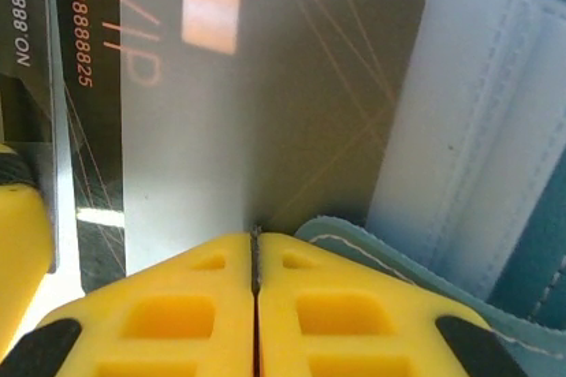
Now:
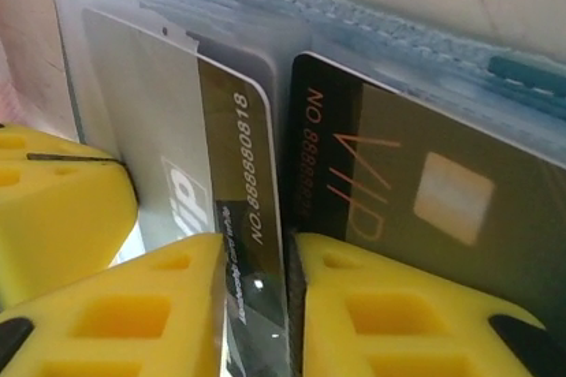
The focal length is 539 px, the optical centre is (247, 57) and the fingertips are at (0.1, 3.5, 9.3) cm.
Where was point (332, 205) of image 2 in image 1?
[111, 63]
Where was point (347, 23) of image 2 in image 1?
out of view
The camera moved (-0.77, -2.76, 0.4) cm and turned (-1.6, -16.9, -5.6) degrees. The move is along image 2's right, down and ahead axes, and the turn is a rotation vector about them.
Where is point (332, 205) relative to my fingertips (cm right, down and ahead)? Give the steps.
In image 1: (111, 63)
Lens distortion: small
Without the rotation = (111, 63) rotated by (1.6, 16.9, 5.6) degrees = (273, 43)
Shift in y = 43 − 205 = -162 px
Pixels from centre = 43 − 57 = -14 px
Depth = (focal length × move down − pixels from centre × move ahead) ÷ shift = (539 × (-2.76) − (-14) × 0.4) ÷ (-162) = (-1487.64 − (-5.6)) ÷ (-162) = -1482.04 ÷ (-162) = 9.1 cm
Right of the camera = (x − centre x) × depth ÷ focal length = (332 − 247) × 9.1 ÷ 539 = 1.4 cm
Down from the camera = (y − centre y) × depth ÷ focal length = (205 − 57) × 9.1 ÷ 539 = 2.5 cm
From the fingertips = (right, down, depth) − fingertips = (1.4, 2.5, 9.1) − (0.1, 3.5, 9.3) = (1.3, -1.0, -0.2) cm
Between the fingers? yes
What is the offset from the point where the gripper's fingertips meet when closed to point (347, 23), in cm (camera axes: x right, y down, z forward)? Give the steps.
In image 1: out of view, so can't triangulate
Depth by eye ≈ 7.9 cm
Right of the camera = (x − centre x) × depth ÷ focal length = (347 − 247) × 7.9 ÷ 539 = 1.5 cm
Down from the camera = (y − centre y) × depth ÷ focal length = (23 − 57) × 7.9 ÷ 539 = -0.5 cm
From the fingertips = (right, down, depth) − fingertips = (1.5, -0.5, 7.9) − (0.1, 3.5, 9.3) = (1.4, -4.0, -1.4) cm
Between the fingers? no
